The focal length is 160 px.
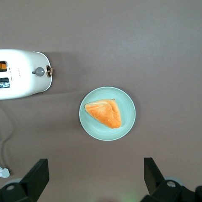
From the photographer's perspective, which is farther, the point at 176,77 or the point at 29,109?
the point at 29,109

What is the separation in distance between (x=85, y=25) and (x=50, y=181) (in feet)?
2.003

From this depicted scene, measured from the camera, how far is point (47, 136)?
0.624m

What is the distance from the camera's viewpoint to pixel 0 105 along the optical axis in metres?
0.608

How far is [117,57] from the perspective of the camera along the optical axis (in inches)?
21.82

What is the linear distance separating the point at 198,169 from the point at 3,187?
0.725 meters

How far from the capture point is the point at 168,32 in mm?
531

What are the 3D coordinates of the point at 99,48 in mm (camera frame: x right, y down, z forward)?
(-5, -178, 552)

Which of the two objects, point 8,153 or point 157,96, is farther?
point 8,153

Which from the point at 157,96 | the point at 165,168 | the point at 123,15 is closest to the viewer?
the point at 123,15

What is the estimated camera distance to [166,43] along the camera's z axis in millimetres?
537

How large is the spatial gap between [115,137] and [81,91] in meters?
0.207

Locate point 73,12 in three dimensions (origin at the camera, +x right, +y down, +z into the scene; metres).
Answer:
(-0.090, -0.290, 0.534)

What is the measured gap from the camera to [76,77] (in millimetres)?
575

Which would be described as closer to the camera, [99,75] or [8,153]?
[99,75]

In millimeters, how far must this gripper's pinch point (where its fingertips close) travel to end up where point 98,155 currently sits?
499

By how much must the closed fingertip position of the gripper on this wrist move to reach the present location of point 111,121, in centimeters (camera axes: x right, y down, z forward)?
(3.8, 1.8, 40.5)

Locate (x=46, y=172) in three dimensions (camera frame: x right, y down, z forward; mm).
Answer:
(-46, 61, 138)

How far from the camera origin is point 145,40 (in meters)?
0.539

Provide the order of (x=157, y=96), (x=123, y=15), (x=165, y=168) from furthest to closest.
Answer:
(x=165, y=168)
(x=157, y=96)
(x=123, y=15)

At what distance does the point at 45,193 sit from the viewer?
2.214 ft

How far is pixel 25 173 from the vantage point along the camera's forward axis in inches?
26.00

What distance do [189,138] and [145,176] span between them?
0.562 meters

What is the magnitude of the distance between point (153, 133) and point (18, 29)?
1.971 ft

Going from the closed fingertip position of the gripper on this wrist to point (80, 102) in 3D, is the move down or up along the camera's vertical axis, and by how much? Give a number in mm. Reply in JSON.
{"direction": "up", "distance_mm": 48}

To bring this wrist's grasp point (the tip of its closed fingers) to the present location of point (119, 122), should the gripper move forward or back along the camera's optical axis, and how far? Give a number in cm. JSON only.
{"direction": "forward", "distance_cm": 41.7}

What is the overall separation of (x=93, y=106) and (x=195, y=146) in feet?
1.375
